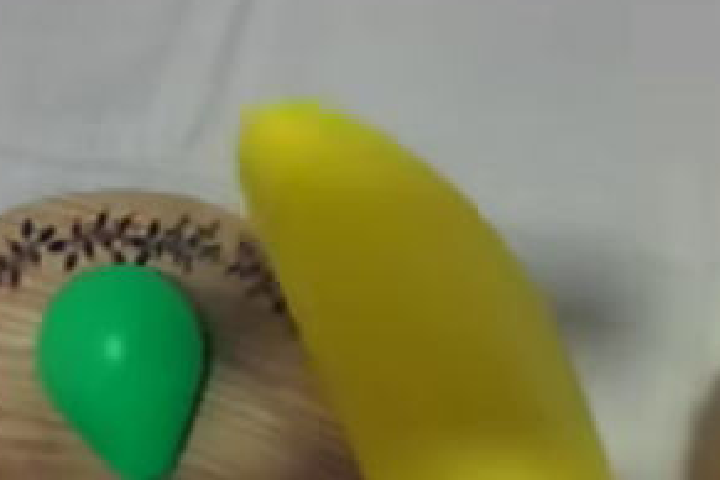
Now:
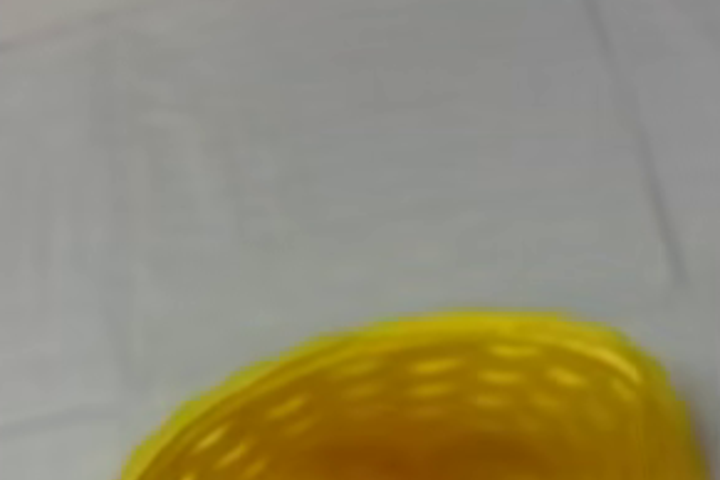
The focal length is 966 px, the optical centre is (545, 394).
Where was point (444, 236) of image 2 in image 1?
out of view
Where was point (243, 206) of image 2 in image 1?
out of view
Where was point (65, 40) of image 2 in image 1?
out of view
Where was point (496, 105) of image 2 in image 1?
out of view
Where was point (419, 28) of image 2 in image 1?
out of view
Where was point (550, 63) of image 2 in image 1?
out of view
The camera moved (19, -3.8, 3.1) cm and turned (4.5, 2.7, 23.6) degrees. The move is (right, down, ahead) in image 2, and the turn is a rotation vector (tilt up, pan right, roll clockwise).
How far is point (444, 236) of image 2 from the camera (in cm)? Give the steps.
Same point in image 1: out of view, so can't triangulate
Depth by eye ≈ 39.9 cm
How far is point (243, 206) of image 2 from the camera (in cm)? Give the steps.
Same point in image 1: out of view, so can't triangulate
Depth by eye ≈ 39.4 cm
